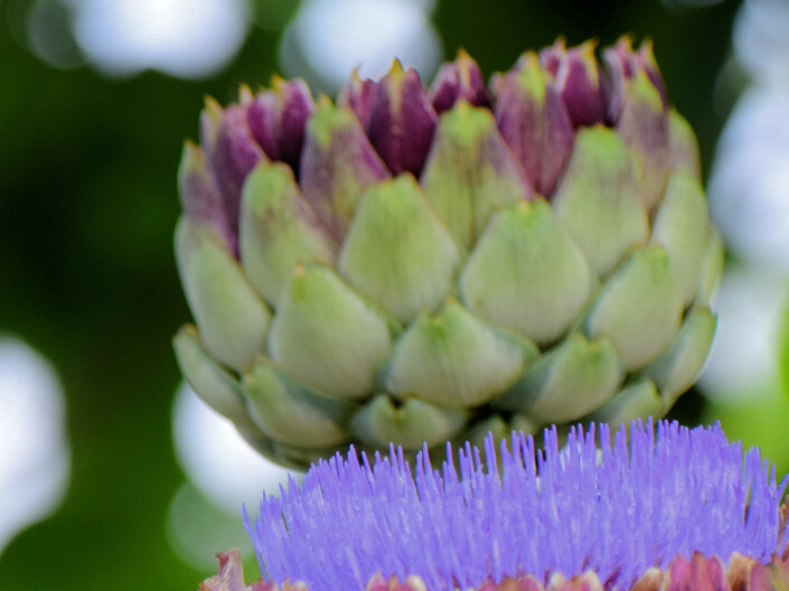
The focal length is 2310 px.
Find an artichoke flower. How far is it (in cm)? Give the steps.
Location: (445, 255)
Edges: (184, 287), (706, 218)
Size in the image = √((706 − 184)² + (287 − 218)²) = 527 px
Real size ≈ 10.2 cm
Distance from the camera = focal length × real size / size in the image = 2310 × 10.2 / 527 = 44.7 cm
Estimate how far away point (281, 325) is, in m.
0.45
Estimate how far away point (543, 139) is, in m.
0.45
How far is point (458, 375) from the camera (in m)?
0.44
